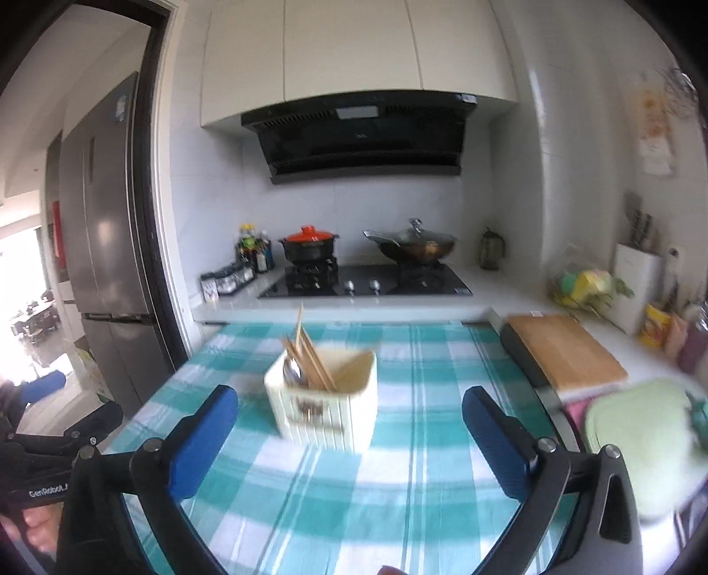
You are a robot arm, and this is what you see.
How far away from the viewer does pixel (442, 219) sit? No need to be exact. Say it as you would aloud.
=> one hundred twenty-three centimetres
From where this photo was taken, how far away is pixel (486, 323)? No need to be exact. Say it as you would aloud.
=> seventy-eight centimetres
How far away from the viewer does pixel (333, 330) sit? No need to be exact. Say it as you would aloud.
=> eighty-one centimetres
How far would I have to move to get from pixel (502, 216) to pixel (486, 323) in a straight line? No need to be exact. Say it as you would aloud.
=> sixty centimetres
